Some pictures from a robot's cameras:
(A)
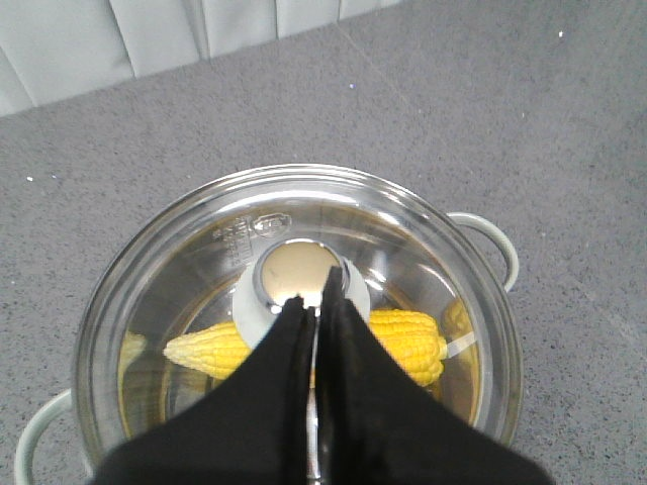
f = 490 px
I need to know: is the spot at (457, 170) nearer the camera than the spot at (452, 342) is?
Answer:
No
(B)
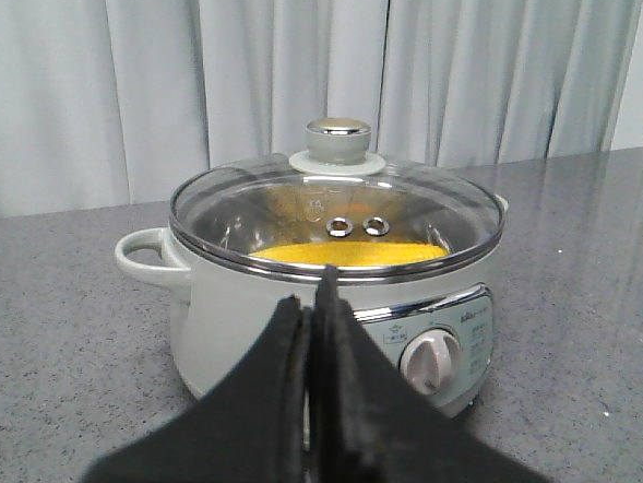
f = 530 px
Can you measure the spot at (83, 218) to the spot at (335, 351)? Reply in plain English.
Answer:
Estimated: 713 mm.
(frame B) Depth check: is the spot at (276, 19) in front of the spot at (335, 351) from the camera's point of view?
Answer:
No
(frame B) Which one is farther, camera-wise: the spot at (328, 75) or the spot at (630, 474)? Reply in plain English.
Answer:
The spot at (328, 75) is deeper.
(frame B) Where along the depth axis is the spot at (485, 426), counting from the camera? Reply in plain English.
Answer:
387 mm.
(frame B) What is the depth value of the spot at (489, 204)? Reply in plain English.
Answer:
Approximately 372 mm.
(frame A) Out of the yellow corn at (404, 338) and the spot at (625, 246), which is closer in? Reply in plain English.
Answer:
the yellow corn at (404, 338)
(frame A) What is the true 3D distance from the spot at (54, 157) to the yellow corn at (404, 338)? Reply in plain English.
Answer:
About 432 mm.
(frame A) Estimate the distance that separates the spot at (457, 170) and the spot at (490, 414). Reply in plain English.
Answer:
Around 329 mm.
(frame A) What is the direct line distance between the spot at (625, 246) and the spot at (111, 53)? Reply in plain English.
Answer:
Straight line: 588 mm.
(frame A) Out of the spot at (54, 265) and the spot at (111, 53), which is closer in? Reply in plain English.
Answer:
Looks like the spot at (54, 265).
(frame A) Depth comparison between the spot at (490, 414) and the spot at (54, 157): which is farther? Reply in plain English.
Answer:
That's the spot at (54, 157).
